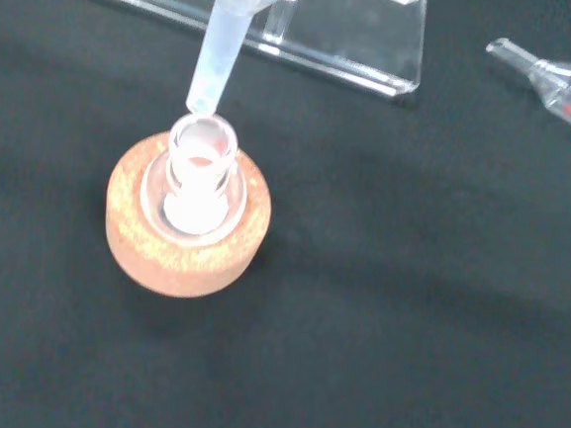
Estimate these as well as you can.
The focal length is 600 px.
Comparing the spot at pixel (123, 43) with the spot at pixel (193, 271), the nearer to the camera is the spot at pixel (193, 271).
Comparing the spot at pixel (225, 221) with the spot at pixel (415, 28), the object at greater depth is the spot at pixel (415, 28).
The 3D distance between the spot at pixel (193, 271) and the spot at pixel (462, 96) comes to 24.7 cm.
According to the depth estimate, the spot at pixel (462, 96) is 42.4 cm from the camera.
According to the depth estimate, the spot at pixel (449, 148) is 39.8 cm from the camera.
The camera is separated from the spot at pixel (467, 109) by 42.0 cm.
